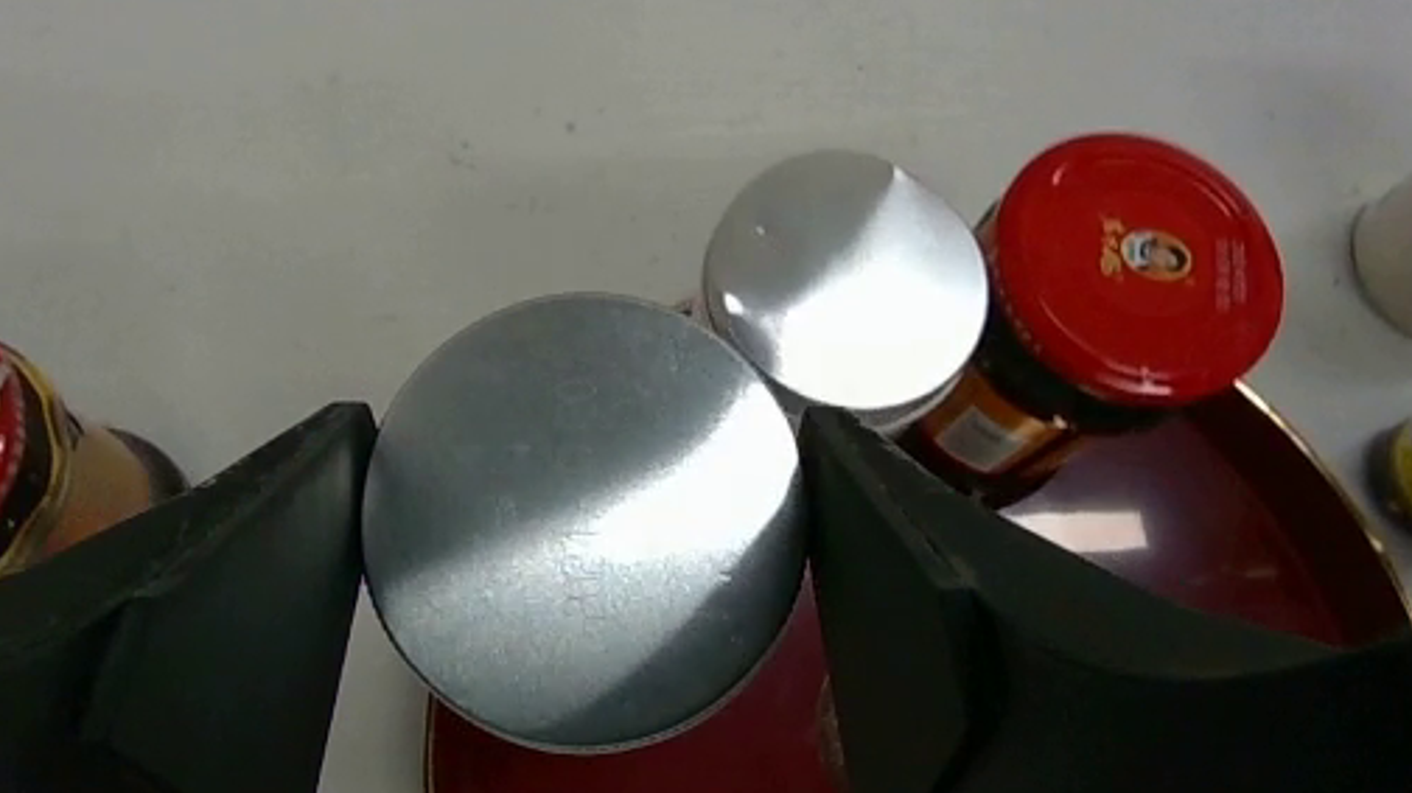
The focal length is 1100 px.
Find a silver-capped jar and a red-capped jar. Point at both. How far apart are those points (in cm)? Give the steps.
Silver-capped jar: at (581, 519), depth: about 13.7 cm
Red-capped jar: at (1136, 267), depth: about 24.3 cm
Difference in the image plane: about 12.5 cm
Depth difference = 24.3 - 13.7 = 10.6 cm
Straight-line distance = sqrt(difference in the image plane^2 + depth difference^2) = sqrt(12.5^2 + 10.6^2) = 16.4 cm
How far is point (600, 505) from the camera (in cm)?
13.7
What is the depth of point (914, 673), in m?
0.094
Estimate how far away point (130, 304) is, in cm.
37.5
